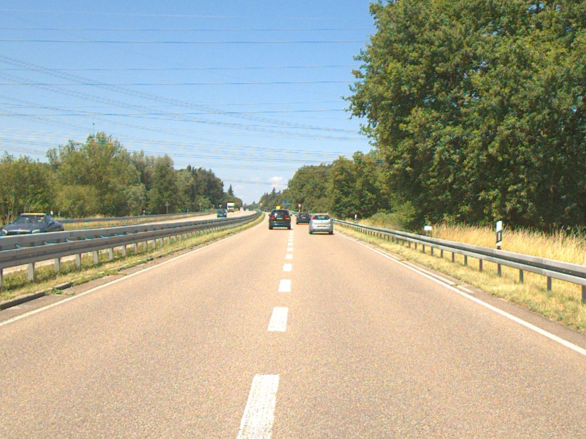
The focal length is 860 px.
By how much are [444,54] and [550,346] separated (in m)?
31.5

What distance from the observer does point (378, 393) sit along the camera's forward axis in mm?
7350

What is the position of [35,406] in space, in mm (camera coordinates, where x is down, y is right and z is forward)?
(1400, -2011, 6875)

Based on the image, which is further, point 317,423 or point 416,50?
point 416,50

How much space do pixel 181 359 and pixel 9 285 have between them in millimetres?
9009

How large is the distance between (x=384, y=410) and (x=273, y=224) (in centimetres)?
6779

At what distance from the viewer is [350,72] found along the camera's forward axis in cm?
5366

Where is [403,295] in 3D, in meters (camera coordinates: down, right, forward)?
(1.39, 2.11, 16.30)

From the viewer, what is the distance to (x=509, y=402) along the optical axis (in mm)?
6981

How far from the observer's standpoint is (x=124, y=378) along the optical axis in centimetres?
807

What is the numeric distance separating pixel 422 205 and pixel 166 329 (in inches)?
1660

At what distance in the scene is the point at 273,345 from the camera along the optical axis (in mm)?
9935

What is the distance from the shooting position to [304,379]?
8.00m

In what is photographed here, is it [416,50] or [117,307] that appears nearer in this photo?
[117,307]

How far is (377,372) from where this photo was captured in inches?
323

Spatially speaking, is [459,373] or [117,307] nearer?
[459,373]

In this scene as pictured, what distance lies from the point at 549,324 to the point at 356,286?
6.81 m

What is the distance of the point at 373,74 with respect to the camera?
46765 mm

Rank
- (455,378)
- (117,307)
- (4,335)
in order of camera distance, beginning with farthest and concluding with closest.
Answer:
(117,307)
(4,335)
(455,378)

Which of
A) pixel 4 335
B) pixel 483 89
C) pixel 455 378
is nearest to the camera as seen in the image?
pixel 455 378

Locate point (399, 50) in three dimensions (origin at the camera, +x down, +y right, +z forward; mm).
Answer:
(-8121, 5390, 42950)

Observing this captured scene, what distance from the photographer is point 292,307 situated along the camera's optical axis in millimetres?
14222

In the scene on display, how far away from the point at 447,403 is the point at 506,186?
32.3 meters
